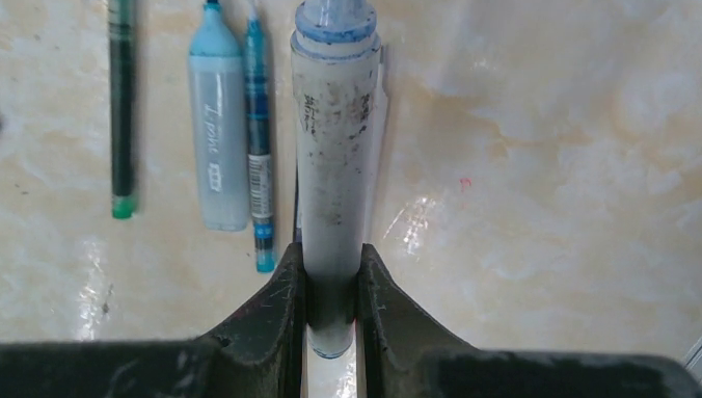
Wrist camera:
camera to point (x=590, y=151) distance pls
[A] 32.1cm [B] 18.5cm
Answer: [B] 18.5cm
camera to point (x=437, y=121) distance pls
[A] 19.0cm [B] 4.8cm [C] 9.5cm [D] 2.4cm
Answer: [A] 19.0cm
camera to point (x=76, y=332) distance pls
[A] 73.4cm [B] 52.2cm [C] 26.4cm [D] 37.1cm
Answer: [C] 26.4cm
